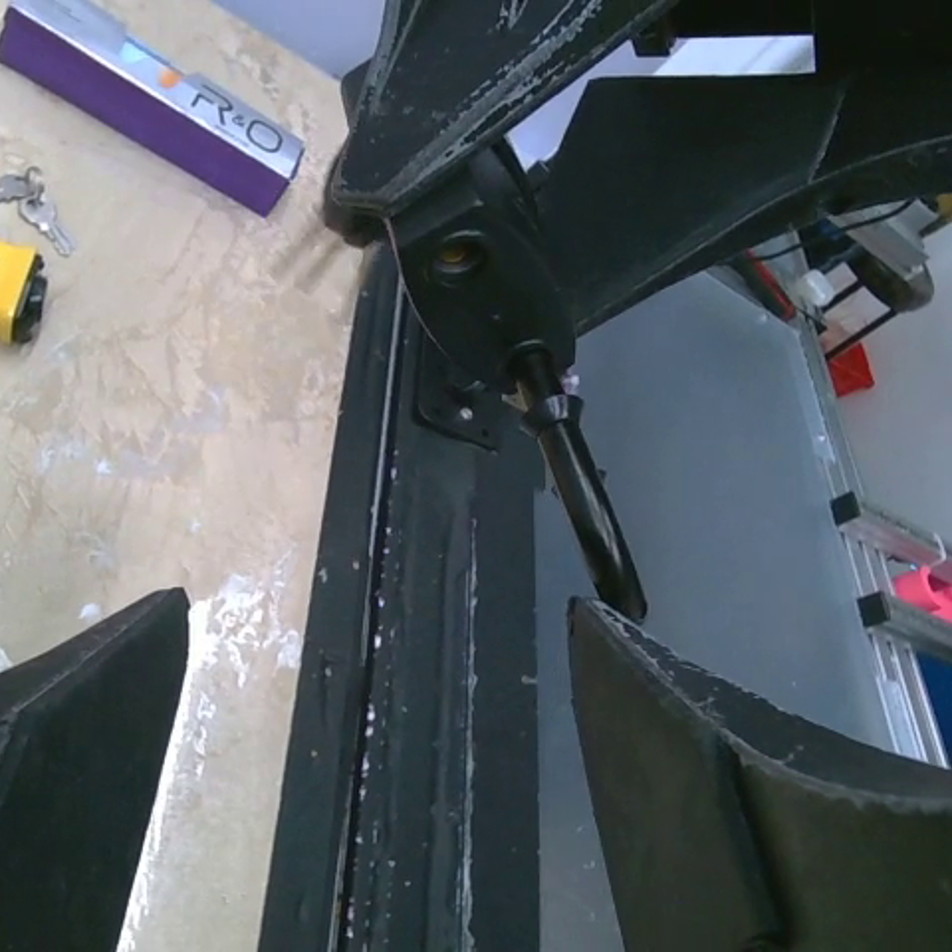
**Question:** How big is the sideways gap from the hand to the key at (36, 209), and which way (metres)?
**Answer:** left 0.207 meters

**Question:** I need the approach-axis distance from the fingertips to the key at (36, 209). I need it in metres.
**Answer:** 0.329 meters

